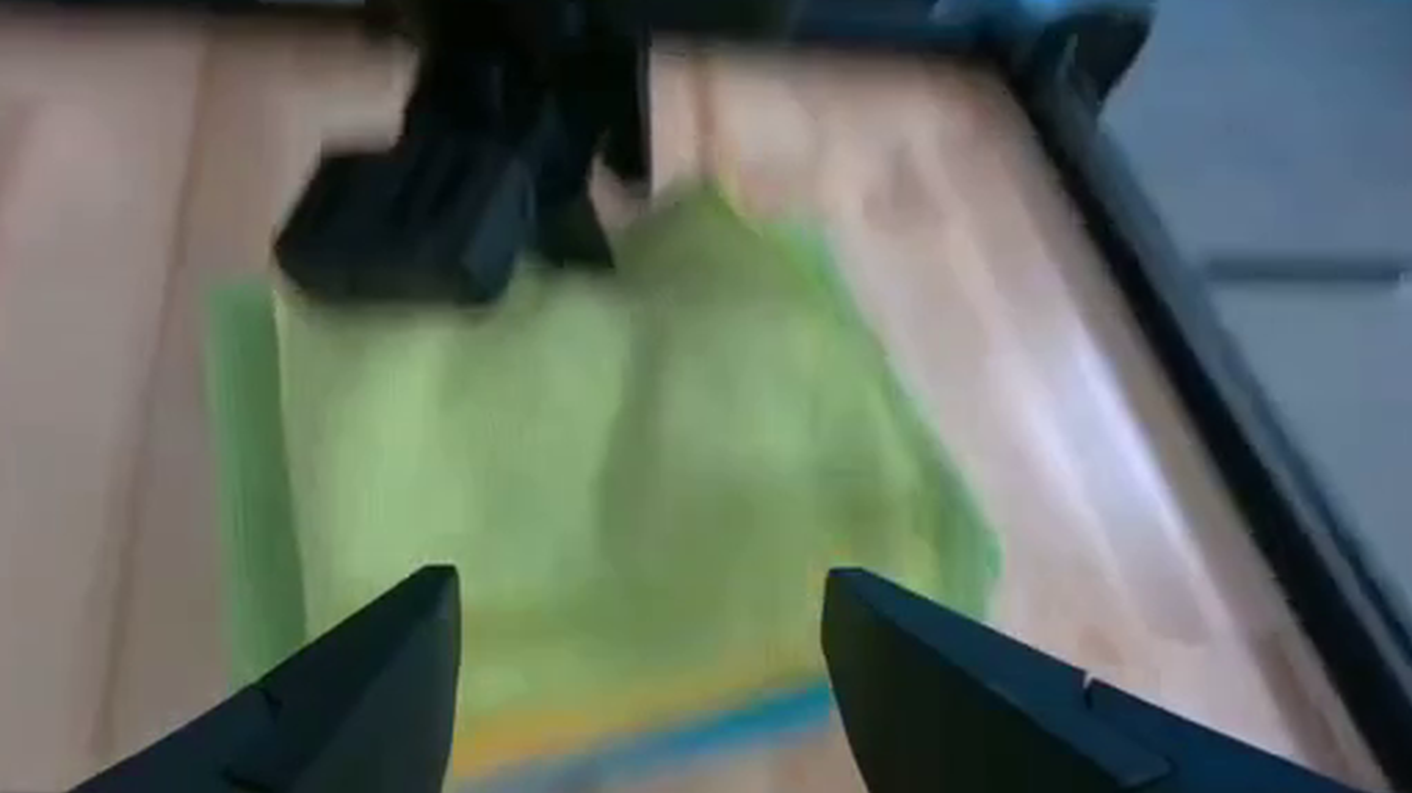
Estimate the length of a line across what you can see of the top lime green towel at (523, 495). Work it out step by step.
True span ≈ 18.9 cm
Endpoints: (232, 558), (915, 412)
Apparent span = √((915 − 232)² + (558 − 412)²) = 698 px
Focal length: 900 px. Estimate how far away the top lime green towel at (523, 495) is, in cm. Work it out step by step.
Distance = focal length × true span / apparent span = 900 × 18.9 / 698 = 24.4 cm
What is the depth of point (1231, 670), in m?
0.27
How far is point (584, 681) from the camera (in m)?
0.20
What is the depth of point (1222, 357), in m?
0.33
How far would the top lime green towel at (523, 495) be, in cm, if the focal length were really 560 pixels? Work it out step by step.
Distance = focal length × true span / apparent span = 560 × 18.9 / 698 = 15.2 cm
